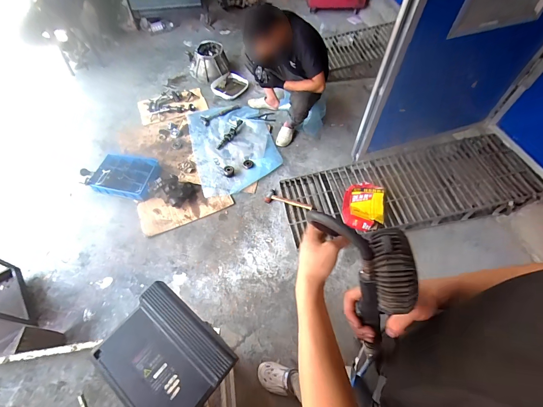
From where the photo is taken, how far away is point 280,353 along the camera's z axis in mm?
1217

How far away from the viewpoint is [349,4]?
142.6 cm

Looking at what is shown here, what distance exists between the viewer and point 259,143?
1.707m

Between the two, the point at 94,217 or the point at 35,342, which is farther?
the point at 94,217

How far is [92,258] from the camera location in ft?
4.532

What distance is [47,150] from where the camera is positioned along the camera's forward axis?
157.5 cm

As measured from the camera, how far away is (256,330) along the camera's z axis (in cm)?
126.7

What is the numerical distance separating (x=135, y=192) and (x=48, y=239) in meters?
0.446

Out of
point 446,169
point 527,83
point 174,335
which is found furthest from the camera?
point 446,169

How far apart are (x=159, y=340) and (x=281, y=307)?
31.09 inches

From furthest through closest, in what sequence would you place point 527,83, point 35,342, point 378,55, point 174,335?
1. point 378,55
2. point 527,83
3. point 35,342
4. point 174,335

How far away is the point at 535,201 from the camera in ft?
4.252

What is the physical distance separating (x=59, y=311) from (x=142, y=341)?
3.011ft

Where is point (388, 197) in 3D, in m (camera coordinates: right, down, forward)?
(0.596, -0.031, 1.432)

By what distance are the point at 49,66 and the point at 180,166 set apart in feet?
3.263

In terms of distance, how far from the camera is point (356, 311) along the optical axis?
38.5 cm

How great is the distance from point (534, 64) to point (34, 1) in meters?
2.336

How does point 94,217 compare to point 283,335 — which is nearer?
point 283,335

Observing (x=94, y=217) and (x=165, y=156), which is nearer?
(x=94, y=217)

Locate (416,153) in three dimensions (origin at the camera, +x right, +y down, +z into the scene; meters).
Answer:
(0.774, -0.266, 1.501)

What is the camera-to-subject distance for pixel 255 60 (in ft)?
5.174

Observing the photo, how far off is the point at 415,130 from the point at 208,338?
1233 millimetres

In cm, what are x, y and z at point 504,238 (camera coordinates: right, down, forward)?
(109.1, 16.2, 131.8)
